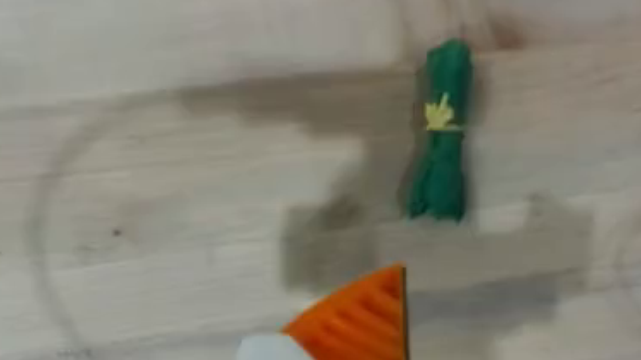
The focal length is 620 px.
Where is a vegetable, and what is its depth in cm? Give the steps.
Location: (441, 132)
Edges: (435, 219), (444, 41)
Size in pixels = sqrt((444 - 435)^2 + (219 - 41)^2) = 178 px
Actual size: about 9.8 cm
Distance from the camera = focal length * actual size / size in pixels = 620 * 9.8 / 178 = 34.1 cm
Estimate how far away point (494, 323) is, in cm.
39.7
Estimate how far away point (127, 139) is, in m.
0.35
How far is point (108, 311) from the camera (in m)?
0.37
